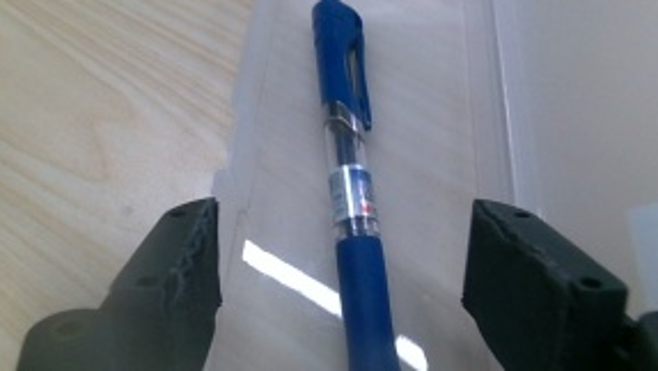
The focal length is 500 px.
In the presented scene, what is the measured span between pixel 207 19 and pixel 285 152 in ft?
0.22

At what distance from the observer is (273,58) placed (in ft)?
0.56

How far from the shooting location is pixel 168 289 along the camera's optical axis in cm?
6.8

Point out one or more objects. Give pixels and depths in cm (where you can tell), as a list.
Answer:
- clear plastic case [429, 159]
- blue click pen [356, 241]: 12.4 cm

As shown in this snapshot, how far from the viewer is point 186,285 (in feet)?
0.24

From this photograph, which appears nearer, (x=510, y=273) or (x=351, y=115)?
(x=510, y=273)

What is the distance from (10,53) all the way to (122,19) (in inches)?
1.67

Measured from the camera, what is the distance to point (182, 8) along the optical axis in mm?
185

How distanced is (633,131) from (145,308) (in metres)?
0.15

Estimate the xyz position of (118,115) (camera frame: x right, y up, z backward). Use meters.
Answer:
(-0.069, 0.023, -0.160)

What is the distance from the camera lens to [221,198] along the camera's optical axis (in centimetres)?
14.3

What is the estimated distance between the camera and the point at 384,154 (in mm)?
149

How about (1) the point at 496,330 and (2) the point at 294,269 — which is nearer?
(1) the point at 496,330

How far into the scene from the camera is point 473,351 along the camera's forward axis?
120mm

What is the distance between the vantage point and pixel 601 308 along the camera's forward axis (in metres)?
0.07

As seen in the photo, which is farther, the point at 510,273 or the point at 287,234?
the point at 287,234

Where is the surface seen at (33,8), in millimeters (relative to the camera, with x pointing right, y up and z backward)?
(-115, 69, -189)

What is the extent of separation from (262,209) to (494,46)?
95mm
